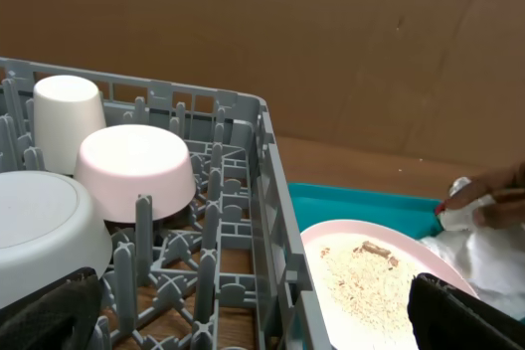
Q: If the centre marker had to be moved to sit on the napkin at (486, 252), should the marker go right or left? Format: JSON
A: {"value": "right"}
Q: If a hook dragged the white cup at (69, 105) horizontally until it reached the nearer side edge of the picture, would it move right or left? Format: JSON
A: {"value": "left"}
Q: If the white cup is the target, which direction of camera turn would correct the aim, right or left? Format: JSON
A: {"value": "left"}
